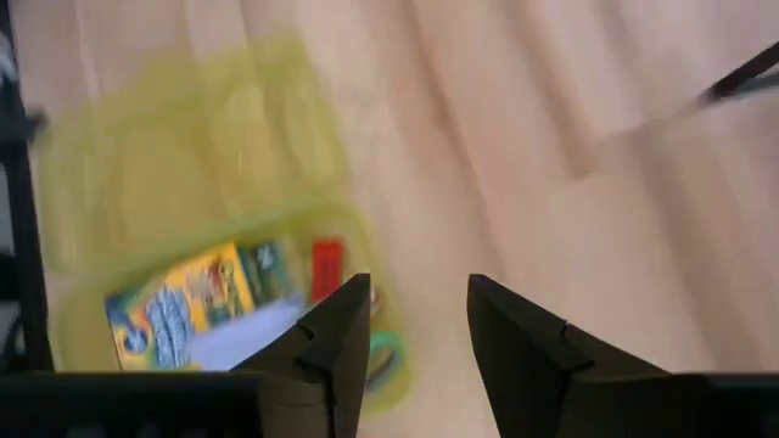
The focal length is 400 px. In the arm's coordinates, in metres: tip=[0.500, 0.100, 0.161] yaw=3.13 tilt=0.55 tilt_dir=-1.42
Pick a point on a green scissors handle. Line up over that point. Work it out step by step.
Green scissors handle: at (387, 354)
Spot straight below the gripper: (427, 294)
Gap right in the image ≈ -0.028 m
Gap up in the image ≈ -0.040 m
Image right, in the arm's axes = (cos(yaw), sin(yaw)) = (cos(3.13), sin(3.13)) = (-1.000, 0.012)
Image up, in the arm's axes = (-sin(yaw), cos(yaw)) = (-0.012, -1.000)
Move = gap right · image right + gap up · image up = -0.028 · (-1.000, 0.012) + (-0.040) · (-0.012, -1.000) = (0.028, 0.040) m
New position = tip + move = (0.500, 0.100) + (0.028, 0.040) = (0.528, 0.140) m
Length of the move = √(0.028² + 0.040²) = 0.049 m
Lined up before moving (within 0.02 m)? 0.049 ≥ 0.02, so no
